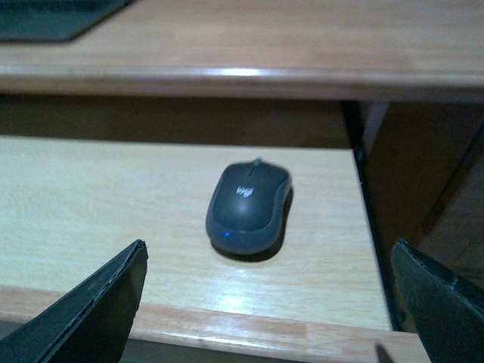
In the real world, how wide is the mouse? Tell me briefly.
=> 5.9 cm
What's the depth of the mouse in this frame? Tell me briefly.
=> 22.1 cm or so.
